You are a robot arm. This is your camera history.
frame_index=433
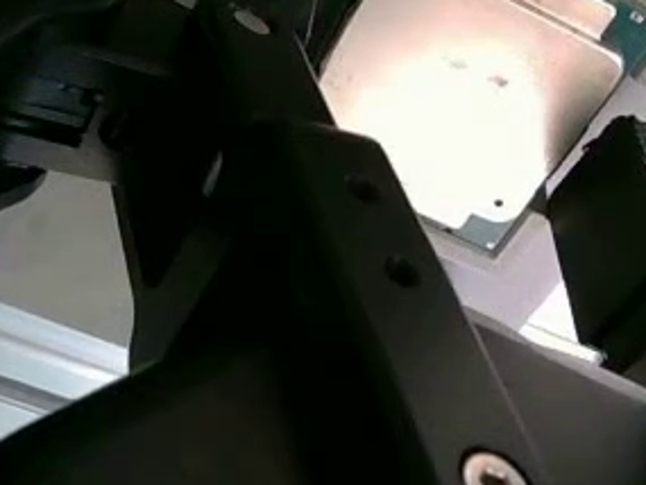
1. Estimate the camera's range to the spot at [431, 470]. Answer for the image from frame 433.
About 6.7 centimeters.
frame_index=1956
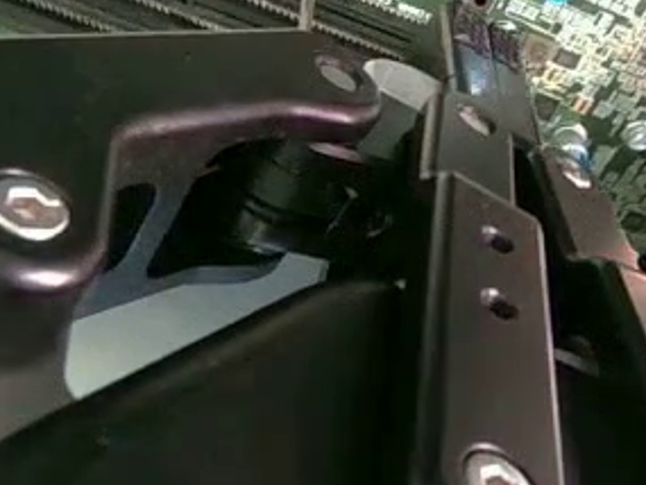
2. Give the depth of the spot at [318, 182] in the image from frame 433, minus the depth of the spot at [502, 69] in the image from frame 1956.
-6.5 centimeters.
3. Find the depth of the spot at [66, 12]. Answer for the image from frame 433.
About 10.1 centimeters.
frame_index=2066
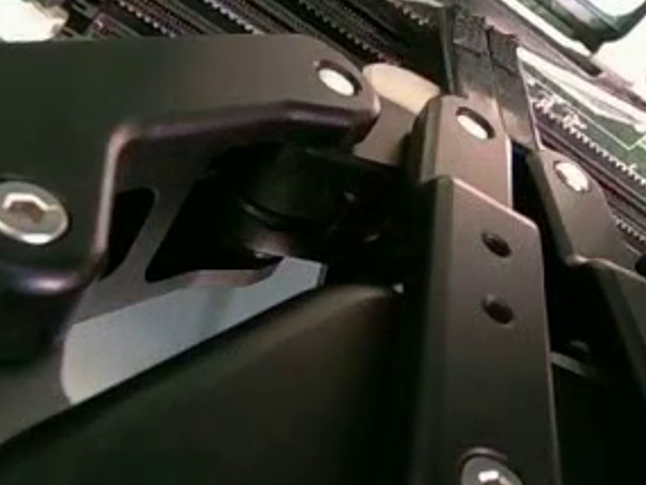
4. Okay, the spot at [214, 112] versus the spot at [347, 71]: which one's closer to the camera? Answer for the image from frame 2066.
The spot at [214, 112].
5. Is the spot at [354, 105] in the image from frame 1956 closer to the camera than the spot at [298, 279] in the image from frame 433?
No.
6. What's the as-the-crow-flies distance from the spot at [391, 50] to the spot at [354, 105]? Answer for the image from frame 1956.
About 9.6 centimeters.
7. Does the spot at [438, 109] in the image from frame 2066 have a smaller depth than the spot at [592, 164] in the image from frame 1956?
Yes.
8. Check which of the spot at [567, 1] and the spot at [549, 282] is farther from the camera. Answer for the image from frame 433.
The spot at [549, 282].
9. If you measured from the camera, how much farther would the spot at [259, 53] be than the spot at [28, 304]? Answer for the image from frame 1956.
About 4.2 centimeters.
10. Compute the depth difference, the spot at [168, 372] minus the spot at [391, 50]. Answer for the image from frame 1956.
About -13.3 centimeters.
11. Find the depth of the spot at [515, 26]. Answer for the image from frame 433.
About 13.3 centimeters.
